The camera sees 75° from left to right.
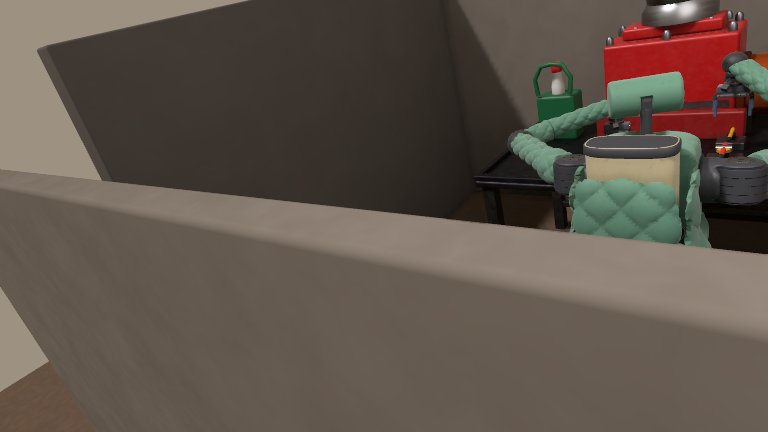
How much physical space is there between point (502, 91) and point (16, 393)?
3981 mm

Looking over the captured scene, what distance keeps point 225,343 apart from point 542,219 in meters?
3.29

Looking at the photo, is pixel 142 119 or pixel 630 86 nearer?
pixel 630 86

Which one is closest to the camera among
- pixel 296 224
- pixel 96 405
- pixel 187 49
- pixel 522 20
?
pixel 296 224

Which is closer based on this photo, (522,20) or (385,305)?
(385,305)

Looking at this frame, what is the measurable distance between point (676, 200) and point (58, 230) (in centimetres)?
153.3

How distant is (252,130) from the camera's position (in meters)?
2.59

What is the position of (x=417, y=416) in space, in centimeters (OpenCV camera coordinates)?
(3.4, 20.6, 51.2)

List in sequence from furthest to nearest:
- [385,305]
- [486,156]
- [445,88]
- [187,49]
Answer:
[486,156] > [445,88] > [187,49] > [385,305]

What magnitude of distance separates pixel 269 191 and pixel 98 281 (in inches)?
67.29

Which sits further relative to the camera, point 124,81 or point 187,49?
point 187,49

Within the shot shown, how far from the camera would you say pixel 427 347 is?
0.45 metres

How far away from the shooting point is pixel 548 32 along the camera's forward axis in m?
3.43

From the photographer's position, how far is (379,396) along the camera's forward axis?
1.774 ft

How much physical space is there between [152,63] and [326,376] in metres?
2.02

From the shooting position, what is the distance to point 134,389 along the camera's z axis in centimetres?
131.1

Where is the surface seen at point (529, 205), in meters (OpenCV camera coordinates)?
(1.155, -0.083, 3.964)

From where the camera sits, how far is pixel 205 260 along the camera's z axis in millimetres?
652

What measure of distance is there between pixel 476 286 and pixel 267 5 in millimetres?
2590

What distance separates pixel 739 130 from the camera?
2327mm

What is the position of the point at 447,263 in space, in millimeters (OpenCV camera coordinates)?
(50, 37, 391)

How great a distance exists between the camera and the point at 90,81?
1.99 meters

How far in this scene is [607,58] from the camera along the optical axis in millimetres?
2563
